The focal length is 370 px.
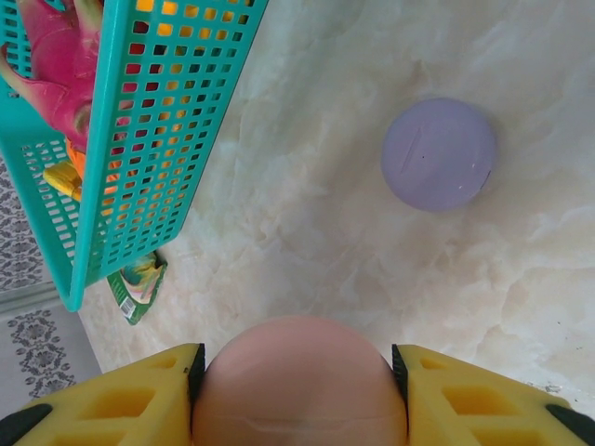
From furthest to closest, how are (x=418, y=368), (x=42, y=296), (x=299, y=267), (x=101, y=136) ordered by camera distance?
(x=42, y=296), (x=299, y=267), (x=101, y=136), (x=418, y=368)

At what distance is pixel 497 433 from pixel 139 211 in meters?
0.270

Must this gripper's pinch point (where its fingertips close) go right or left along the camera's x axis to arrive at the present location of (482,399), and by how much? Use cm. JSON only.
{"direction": "right", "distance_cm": 3.6}

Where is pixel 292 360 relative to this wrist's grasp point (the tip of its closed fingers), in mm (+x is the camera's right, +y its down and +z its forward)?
(-2, -7, -15)

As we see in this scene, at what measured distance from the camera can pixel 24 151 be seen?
37.9cm

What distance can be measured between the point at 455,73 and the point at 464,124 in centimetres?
3.2

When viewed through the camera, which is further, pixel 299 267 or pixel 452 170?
pixel 299 267

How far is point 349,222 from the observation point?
8.52 inches

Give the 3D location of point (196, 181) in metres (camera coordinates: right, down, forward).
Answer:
(-0.086, -0.039, 0.312)

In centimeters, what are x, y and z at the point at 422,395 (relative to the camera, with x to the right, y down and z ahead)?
(2.3, 3.1, 6.7)

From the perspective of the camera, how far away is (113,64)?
0.162 meters

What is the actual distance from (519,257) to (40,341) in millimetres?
828

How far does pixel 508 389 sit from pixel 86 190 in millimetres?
220

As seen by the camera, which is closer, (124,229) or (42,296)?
(124,229)

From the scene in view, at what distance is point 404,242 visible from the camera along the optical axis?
0.194m

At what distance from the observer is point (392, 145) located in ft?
0.548

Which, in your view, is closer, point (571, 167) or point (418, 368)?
point (418, 368)

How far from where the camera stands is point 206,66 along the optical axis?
8.75 inches

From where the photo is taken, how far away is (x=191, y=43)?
0.657 feet

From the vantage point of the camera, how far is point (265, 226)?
0.884 ft

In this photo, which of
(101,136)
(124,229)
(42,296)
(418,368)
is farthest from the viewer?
(42,296)

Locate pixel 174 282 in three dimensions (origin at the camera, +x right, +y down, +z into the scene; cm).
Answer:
(-13.2, 6.0, 39.1)

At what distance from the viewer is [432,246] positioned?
183mm

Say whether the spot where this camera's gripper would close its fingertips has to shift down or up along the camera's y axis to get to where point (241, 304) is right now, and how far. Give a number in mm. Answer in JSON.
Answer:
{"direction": "down", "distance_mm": 30}

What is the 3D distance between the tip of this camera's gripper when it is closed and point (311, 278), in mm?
153

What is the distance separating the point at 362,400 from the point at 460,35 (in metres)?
0.155

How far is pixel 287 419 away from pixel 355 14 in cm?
19.2
